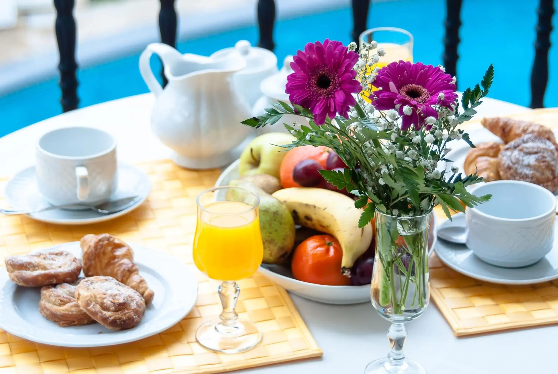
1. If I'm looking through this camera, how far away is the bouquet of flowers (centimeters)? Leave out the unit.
86.5
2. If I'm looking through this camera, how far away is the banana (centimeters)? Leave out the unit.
108.2
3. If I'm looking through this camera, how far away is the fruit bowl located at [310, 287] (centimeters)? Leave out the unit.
104.2
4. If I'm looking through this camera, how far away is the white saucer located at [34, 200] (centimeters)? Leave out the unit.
125.1
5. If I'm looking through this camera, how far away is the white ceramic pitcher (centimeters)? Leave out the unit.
130.6
